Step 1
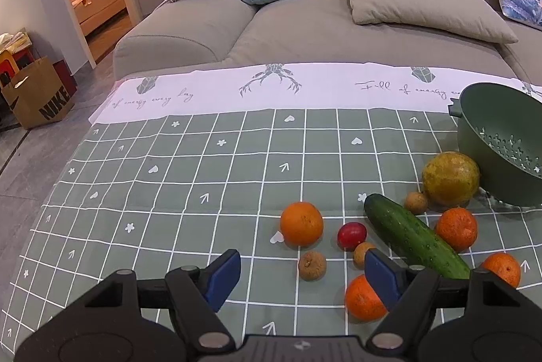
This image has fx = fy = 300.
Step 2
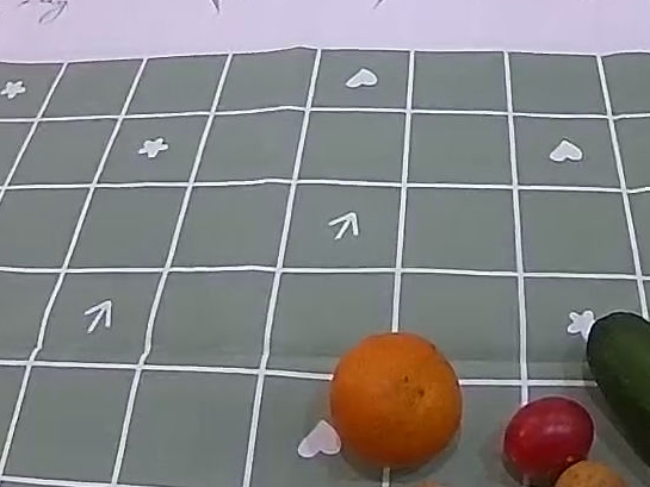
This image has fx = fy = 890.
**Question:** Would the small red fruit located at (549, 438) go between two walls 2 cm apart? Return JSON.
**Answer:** {"value": false}

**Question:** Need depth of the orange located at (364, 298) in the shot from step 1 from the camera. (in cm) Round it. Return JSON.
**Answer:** {"value_cm": 24}

